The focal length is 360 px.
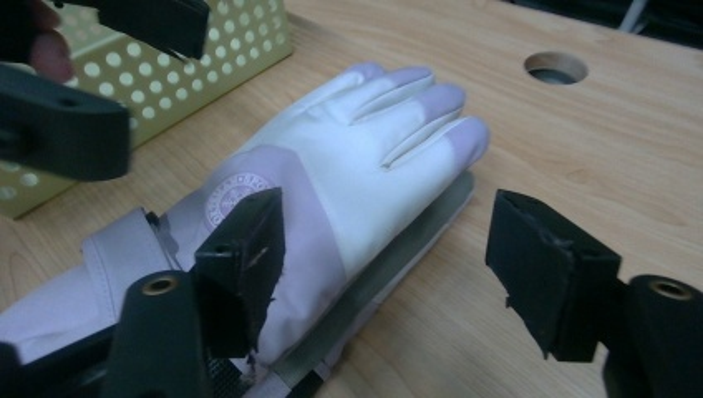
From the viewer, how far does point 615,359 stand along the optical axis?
0.06m

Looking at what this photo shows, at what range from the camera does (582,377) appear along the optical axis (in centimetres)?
16.3

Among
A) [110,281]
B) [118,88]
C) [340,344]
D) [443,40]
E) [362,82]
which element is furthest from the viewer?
[443,40]

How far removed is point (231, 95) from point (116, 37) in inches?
3.96

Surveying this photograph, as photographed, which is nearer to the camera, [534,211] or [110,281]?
[534,211]

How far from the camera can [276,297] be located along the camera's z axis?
0.425 feet

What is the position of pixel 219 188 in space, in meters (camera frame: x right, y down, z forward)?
(-0.054, -0.004, 0.149)

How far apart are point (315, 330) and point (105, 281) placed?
0.09m

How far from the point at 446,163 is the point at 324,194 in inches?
2.16

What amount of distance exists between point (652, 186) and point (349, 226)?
0.21 metres

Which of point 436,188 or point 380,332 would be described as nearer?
point 436,188

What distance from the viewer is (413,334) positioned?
0.18 m

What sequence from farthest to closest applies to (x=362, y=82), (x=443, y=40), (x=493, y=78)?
(x=443, y=40) > (x=493, y=78) > (x=362, y=82)

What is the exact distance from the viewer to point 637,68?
11.59 inches

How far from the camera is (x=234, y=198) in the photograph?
14.0cm

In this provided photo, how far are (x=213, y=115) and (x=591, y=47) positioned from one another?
339 millimetres

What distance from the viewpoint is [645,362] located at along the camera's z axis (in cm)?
5.4

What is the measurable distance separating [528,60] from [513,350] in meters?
0.26

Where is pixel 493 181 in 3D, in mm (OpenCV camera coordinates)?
(93, -11, 236)

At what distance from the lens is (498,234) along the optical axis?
0.314 ft

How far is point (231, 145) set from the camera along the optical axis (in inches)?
11.10

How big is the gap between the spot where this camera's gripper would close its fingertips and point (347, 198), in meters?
0.04

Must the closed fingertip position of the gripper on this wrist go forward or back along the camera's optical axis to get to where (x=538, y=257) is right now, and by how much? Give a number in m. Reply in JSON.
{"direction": "back", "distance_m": 0.034}

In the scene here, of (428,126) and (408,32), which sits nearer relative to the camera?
(428,126)

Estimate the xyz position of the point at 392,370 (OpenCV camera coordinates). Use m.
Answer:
(0.020, 0.083, 0.172)

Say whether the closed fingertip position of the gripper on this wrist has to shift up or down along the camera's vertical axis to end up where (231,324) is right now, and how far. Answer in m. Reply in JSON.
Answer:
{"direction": "down", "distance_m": 0.019}

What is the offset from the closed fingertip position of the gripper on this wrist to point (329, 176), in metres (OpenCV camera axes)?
(-0.018, -0.016, 0.043)
